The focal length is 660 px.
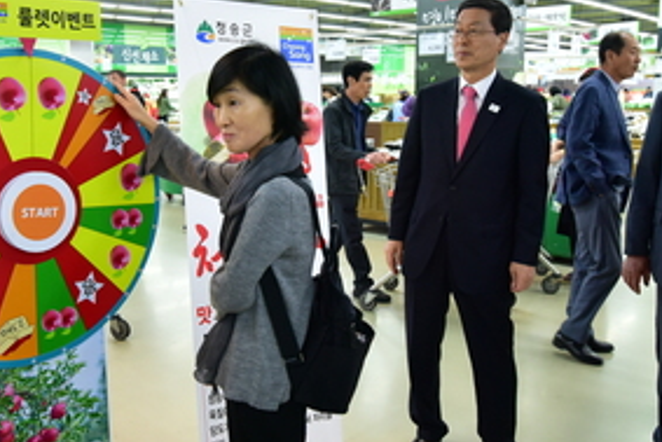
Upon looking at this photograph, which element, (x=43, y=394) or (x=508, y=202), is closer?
(x=43, y=394)

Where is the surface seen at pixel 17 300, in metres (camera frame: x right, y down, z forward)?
(-0.80, 0.20, 1.63)

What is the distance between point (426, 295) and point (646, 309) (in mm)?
3045

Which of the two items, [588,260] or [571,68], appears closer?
[588,260]

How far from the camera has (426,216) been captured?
268 centimetres

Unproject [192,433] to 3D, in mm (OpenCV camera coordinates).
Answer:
(-666, 1008, 3147)

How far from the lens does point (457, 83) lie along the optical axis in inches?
105

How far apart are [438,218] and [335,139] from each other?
2.02 metres

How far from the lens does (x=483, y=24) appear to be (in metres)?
2.48

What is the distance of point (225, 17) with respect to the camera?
2311 millimetres

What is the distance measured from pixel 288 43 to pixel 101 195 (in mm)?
1075

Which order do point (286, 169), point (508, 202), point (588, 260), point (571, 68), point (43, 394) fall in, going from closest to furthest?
1. point (286, 169)
2. point (43, 394)
3. point (508, 202)
4. point (588, 260)
5. point (571, 68)

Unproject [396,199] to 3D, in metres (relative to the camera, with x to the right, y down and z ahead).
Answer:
(0.26, -0.09, 2.80)

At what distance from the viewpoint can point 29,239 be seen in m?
1.62

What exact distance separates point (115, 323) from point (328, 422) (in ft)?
7.11

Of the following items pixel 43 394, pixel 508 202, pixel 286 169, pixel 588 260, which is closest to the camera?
pixel 286 169

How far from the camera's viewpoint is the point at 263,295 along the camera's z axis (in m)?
1.54

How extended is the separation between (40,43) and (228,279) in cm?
86

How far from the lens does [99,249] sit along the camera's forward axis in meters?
1.82

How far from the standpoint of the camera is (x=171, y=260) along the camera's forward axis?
6.48m

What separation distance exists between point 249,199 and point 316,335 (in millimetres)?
372

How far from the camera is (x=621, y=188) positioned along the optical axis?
3.92 m
